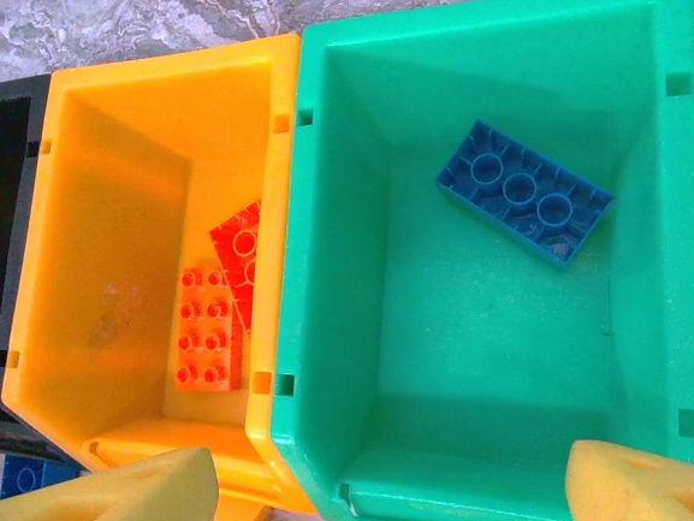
Operator: From the camera's view, which side of the gripper is the blue brick at (x=549, y=207) not on, right or left?
Robot: Left
Operator: Scanning the photo from its right edge to its left, does the centre come after or before the orange-yellow bin at (x=164, y=144)?
Robot: Before
